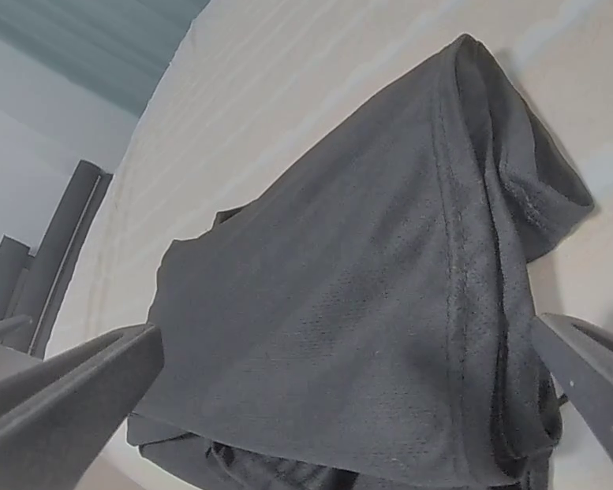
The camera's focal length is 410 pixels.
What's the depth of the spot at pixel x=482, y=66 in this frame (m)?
0.141 meters
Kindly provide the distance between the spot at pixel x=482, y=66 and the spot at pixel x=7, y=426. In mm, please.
174 millimeters
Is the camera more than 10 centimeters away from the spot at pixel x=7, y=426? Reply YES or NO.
NO
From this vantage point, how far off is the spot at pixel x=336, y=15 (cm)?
33.4 centimeters
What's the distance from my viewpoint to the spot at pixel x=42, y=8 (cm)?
184.6 centimeters
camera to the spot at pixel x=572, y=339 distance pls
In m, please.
0.080 meters
